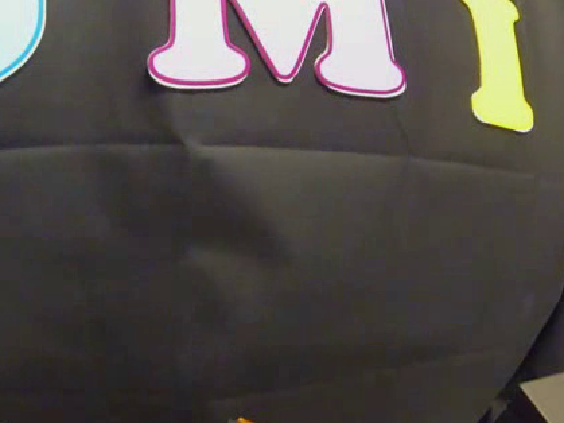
Input: Tell me which of the spot at pixel <300, 197> and the spot at pixel <469, 218> is more distant from the lens. Tell me briefly.
Output: Probably the spot at pixel <469, 218>.
Input: What's the spatial distance between the spot at pixel <469, 218> and the spot at pixel <286, 349> in mm? A rough figure will do. Tell me briefly.
Output: Approximately 389 millimeters.
Input: Determine the distance from the spot at pixel <112, 408> to the spot at pixel <117, 181>. Give it in mm. A rough figure will do. Answer in a sentence.
Output: I'd say 377 millimeters.
Input: camera to the spot at pixel <456, 243> distance pls
Give it in mm. A rough figure will do. Answer in a sentence.
Output: It's roughly 704 millimeters from the lens.
Input: i need the depth for the spot at pixel <26, 286>
Give it in mm. A rough figure will do. Answer in a sentence.
Output: The spot at pixel <26, 286> sits about 455 millimeters away.
